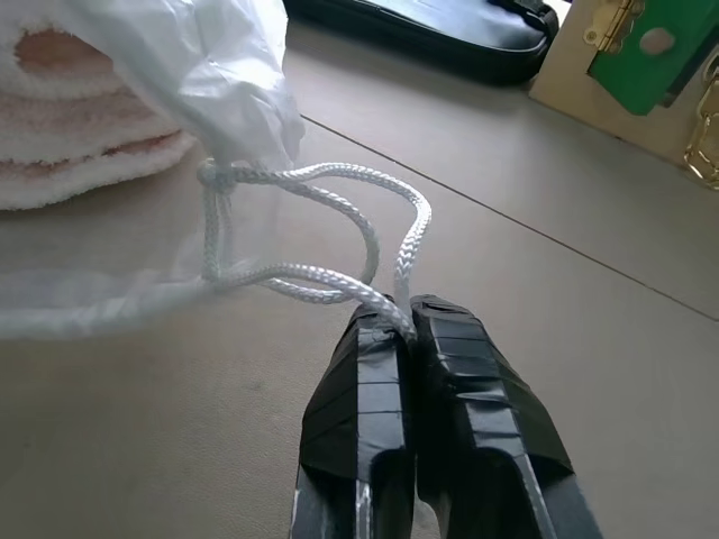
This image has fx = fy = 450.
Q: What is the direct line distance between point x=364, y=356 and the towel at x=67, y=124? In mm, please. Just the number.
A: 127
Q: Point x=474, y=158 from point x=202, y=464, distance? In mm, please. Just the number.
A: 178
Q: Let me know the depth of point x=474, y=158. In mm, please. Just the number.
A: 216
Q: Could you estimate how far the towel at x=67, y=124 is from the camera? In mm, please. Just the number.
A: 133
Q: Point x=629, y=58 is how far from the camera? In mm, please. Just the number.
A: 231
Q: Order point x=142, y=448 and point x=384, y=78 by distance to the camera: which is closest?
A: point x=142, y=448
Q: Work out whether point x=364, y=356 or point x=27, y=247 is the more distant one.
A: point x=27, y=247
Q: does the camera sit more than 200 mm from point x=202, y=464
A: No.
